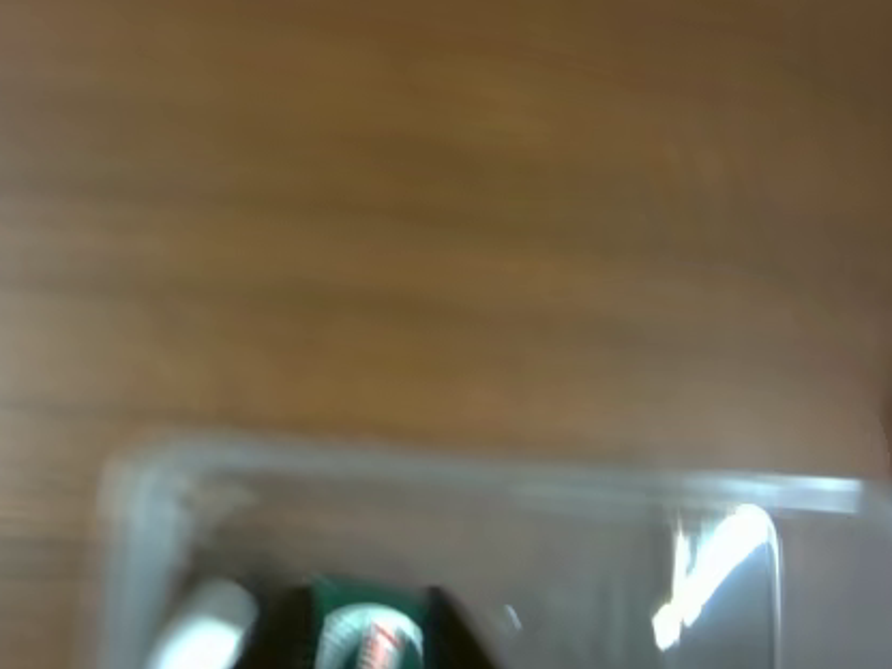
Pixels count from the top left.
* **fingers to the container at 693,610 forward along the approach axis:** 18.3 centimetres.
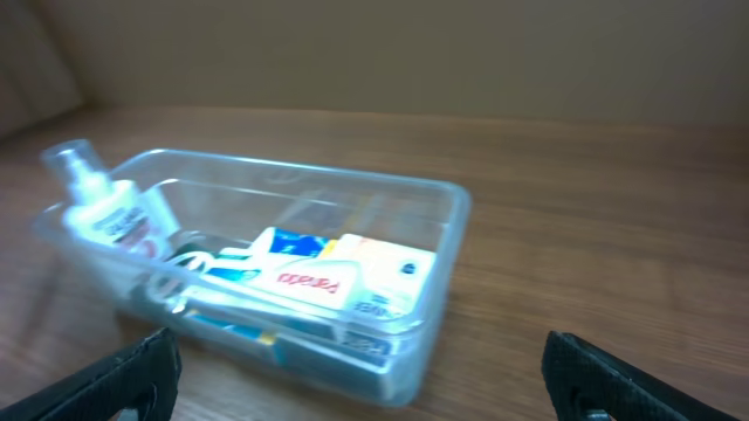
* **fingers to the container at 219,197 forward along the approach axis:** 28.4 centimetres.
